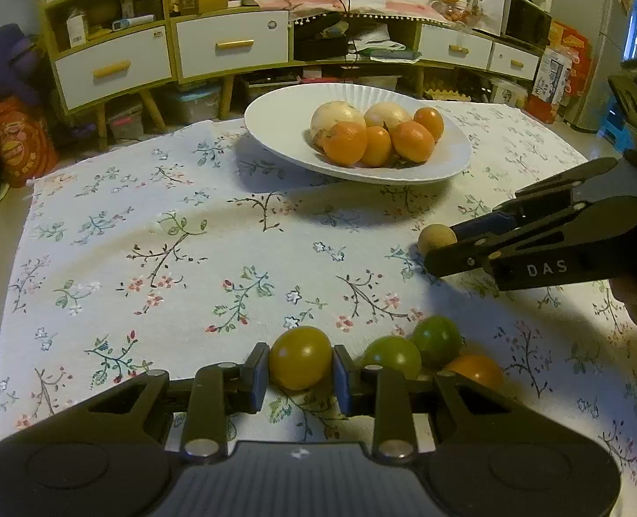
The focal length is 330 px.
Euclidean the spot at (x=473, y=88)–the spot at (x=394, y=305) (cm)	170.1
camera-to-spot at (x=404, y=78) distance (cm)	129.2
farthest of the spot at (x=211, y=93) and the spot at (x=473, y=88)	spot at (x=473, y=88)
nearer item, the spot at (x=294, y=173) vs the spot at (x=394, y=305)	spot at (x=394, y=305)
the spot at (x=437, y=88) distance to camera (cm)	140.4
